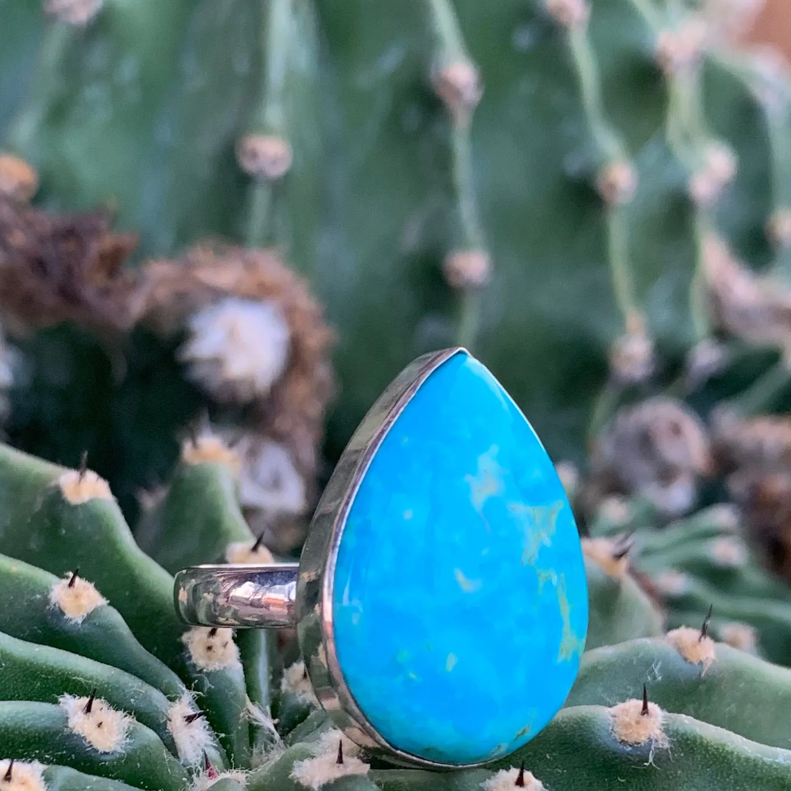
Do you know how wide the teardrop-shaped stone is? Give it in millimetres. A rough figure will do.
15
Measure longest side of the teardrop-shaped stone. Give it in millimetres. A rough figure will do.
24
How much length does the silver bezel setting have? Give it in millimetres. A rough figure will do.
23
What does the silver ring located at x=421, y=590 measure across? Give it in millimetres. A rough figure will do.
19
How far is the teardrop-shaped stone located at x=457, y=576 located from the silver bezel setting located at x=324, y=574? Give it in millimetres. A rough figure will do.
8
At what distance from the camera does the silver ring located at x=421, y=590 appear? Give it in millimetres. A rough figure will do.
146
